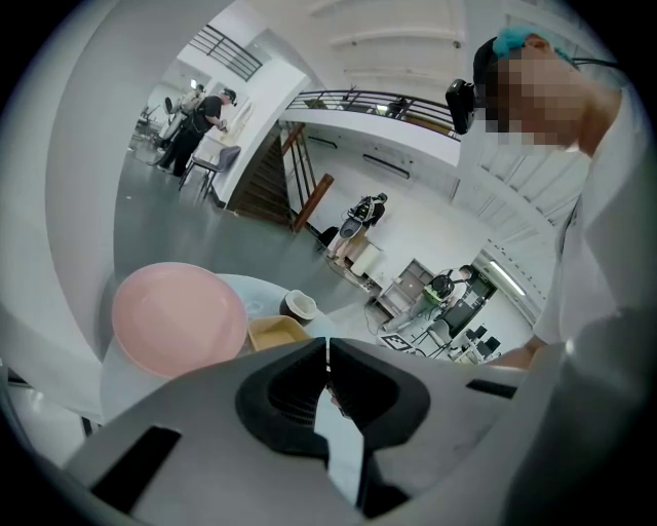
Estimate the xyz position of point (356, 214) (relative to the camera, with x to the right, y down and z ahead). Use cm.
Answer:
(55.9, -93.1, 294.3)

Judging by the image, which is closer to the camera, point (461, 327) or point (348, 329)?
point (348, 329)

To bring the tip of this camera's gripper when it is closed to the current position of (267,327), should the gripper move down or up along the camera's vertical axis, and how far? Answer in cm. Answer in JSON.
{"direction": "down", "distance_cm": 9.0}

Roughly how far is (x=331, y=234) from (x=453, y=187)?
9.251ft

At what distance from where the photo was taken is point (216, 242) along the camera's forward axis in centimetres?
124.5

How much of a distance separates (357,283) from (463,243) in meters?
2.280

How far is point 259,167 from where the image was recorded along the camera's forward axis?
262.5 cm

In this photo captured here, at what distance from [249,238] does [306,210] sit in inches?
57.33

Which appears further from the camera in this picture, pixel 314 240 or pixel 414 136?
pixel 314 240

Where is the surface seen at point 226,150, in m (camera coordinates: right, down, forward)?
(-1.334, -1.459, 1.560)

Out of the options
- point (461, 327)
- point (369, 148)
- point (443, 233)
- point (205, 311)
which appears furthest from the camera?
point (461, 327)

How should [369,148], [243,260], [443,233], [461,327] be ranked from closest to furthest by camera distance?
[243,260]
[443,233]
[369,148]
[461,327]

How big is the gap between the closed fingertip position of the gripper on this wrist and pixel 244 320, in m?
0.276

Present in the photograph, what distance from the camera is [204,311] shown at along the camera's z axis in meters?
0.260

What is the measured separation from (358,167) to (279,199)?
7.513 feet

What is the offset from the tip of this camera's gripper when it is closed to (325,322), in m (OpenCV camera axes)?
(-0.016, 0.158, 0.412)

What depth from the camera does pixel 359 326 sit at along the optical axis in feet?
6.463

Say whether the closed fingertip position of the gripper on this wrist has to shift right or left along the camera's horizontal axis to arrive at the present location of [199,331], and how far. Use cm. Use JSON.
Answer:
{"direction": "left", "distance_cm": 24.4}

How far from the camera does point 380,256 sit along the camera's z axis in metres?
3.375

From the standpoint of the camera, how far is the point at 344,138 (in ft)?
11.053

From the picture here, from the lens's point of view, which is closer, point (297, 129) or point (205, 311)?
point (205, 311)

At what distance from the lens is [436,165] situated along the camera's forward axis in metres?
1.908

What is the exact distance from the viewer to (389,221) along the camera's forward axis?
329.0cm

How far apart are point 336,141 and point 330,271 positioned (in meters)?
3.773

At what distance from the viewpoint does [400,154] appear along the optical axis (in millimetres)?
2629

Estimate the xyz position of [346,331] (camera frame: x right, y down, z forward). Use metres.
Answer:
(0.208, 0.798, 1.679)

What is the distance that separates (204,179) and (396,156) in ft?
12.246
